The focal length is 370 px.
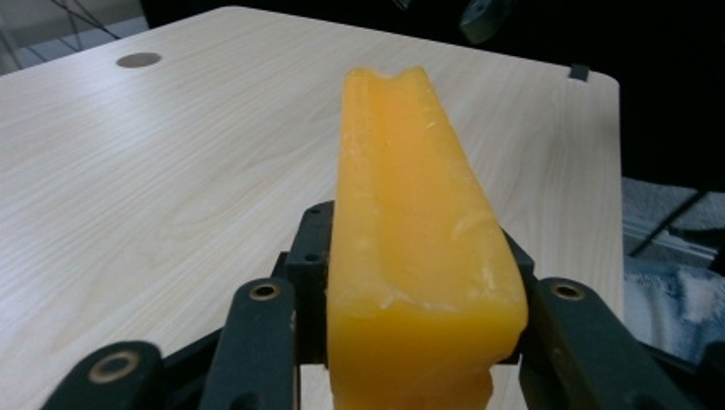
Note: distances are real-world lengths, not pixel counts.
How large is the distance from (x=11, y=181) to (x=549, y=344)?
0.35 meters

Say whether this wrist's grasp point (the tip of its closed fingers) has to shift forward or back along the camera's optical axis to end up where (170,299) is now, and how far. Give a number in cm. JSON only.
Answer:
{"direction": "forward", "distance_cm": 8.1}

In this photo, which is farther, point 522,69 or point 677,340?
point 522,69

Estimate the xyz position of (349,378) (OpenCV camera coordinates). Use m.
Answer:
(-0.002, 0.032, 0.068)

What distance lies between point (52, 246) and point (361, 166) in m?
0.23

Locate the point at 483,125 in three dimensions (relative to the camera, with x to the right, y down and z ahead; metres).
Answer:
(0.114, -0.076, 0.351)

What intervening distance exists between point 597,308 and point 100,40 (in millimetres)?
2013

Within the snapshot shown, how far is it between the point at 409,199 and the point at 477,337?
33mm

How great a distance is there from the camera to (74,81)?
0.39m

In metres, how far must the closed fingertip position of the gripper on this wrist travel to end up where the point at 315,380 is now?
0.10

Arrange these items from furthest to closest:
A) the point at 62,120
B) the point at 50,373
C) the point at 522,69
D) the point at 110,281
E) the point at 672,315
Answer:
the point at 522,69 > the point at 62,120 > the point at 672,315 > the point at 110,281 > the point at 50,373

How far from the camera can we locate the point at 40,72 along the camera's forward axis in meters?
0.40

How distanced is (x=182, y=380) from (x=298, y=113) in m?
0.31

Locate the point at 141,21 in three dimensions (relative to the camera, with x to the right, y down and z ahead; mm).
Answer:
(-995, -827, 1652)

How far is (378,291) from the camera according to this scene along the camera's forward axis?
2.42 inches

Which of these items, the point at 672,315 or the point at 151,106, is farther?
the point at 151,106

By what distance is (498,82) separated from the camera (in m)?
0.43

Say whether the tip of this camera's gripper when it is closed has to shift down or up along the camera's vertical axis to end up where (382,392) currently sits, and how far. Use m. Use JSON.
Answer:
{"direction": "down", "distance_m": 0.028}

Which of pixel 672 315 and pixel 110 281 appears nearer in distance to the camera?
pixel 110 281

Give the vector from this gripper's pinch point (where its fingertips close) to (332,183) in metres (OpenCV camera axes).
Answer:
(-0.032, -0.023, 0.161)

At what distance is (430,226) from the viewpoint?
7.6 cm

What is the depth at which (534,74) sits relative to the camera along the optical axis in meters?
0.45

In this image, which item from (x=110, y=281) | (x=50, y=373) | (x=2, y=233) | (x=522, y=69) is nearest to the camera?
(x=50, y=373)

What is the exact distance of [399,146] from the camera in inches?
3.97

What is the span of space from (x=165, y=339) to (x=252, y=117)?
224mm

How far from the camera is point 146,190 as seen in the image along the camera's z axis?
0.855 feet

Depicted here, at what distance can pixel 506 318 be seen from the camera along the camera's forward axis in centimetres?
6.2
